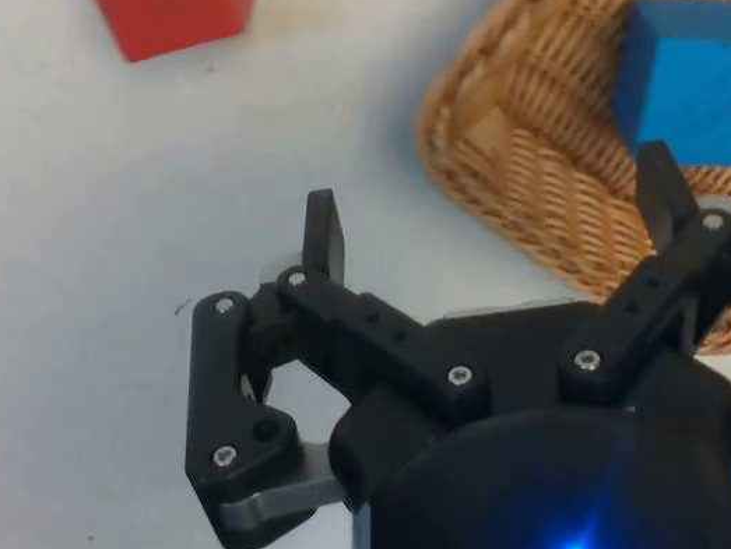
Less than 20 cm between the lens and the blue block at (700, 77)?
no

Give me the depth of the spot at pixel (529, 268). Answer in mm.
442 mm

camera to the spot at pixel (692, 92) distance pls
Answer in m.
0.314 m

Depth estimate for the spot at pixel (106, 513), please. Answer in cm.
55.8 cm

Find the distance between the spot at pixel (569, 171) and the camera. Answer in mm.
390 mm

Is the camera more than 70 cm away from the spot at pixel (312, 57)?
no

